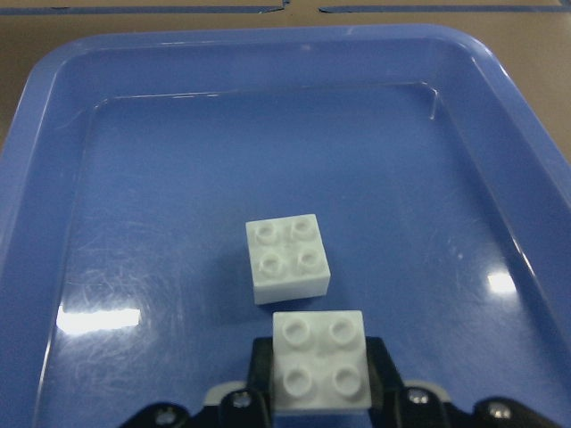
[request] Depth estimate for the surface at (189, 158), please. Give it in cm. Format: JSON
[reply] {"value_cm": 23}
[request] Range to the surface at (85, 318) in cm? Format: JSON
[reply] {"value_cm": 17}
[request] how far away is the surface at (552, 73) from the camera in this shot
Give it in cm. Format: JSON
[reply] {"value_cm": 29}
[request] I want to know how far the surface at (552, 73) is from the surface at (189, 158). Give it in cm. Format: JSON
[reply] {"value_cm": 26}
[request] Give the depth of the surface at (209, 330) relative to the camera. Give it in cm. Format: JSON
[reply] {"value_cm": 17}
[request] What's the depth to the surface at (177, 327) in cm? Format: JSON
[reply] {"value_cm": 17}
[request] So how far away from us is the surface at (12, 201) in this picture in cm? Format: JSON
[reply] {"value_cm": 17}
